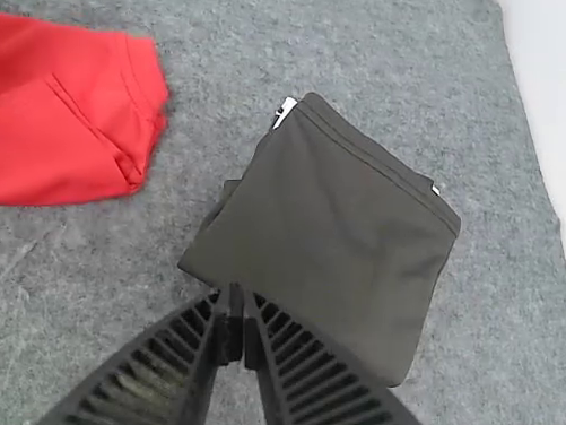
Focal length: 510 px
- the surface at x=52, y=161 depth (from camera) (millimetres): 294
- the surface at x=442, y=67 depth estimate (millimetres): 531
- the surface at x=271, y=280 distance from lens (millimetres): 311
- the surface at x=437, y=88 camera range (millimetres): 516
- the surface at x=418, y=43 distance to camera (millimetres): 527
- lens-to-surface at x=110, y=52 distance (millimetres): 335
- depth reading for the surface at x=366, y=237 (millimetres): 348
